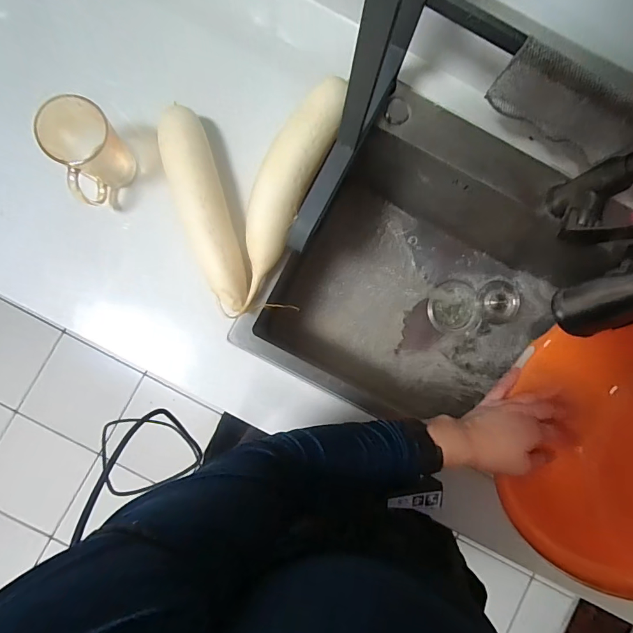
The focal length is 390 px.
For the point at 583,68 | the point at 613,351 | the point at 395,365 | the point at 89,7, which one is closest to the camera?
the point at 583,68

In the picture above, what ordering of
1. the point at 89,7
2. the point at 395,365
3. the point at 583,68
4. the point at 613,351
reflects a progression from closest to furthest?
the point at 583,68
the point at 613,351
the point at 89,7
the point at 395,365

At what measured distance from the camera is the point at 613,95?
40.8cm

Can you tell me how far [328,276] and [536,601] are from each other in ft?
4.481

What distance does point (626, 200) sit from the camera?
0.566 m

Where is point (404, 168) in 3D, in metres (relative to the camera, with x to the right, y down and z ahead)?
(0.144, -0.242, 0.634)

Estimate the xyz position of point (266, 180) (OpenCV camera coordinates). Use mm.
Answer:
(-61, -165, 468)

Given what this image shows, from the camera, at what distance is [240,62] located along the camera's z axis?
62.8 cm

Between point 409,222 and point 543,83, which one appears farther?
point 409,222

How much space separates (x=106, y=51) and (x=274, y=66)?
25.0 cm

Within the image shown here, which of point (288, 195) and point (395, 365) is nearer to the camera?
point (288, 195)

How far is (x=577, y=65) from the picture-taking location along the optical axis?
0.398m

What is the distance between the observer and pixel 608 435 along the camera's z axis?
0.476 meters

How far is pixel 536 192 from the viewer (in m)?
0.580

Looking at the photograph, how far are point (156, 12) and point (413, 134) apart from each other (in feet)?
1.403

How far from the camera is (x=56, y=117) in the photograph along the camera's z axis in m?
0.417

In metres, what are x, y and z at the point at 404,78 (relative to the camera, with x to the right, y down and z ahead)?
(0.128, -0.344, 0.560)

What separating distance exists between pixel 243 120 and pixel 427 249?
0.411 m

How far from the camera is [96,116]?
44.2 centimetres

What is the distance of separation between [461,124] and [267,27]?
0.343 metres

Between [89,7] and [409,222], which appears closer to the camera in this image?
[89,7]

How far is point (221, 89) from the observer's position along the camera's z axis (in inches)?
24.96

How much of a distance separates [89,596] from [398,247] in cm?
69.9
